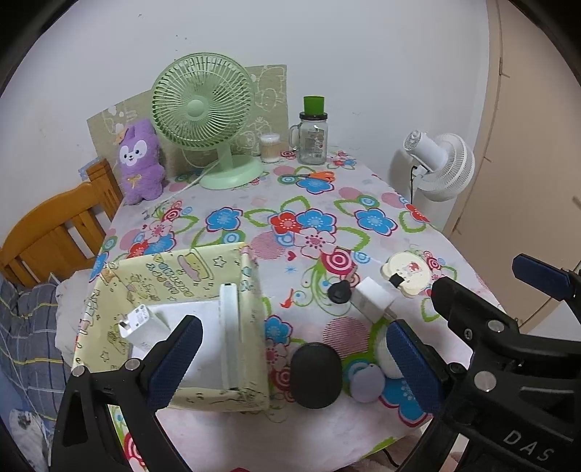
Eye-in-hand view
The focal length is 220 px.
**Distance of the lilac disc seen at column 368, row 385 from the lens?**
7.9 in

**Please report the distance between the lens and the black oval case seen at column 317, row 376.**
8.0 in

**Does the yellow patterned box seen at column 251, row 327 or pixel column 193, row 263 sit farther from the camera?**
pixel column 193, row 263

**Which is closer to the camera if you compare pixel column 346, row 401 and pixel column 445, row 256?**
pixel column 346, row 401

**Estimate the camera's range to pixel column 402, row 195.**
38.0 in

